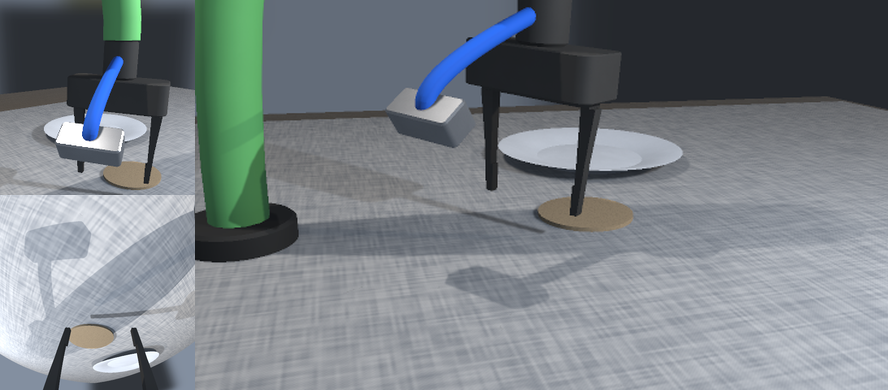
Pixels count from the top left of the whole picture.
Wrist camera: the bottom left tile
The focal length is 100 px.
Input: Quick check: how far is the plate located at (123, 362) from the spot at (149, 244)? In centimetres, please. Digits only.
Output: 37.1
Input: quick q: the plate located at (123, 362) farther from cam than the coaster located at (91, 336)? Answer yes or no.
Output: Yes.
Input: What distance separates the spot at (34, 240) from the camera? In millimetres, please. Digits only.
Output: 90
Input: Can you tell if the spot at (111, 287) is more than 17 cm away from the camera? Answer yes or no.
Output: No.
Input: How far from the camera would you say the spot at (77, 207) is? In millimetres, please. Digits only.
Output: 75
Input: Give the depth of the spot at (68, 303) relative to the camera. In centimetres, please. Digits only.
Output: 14.1
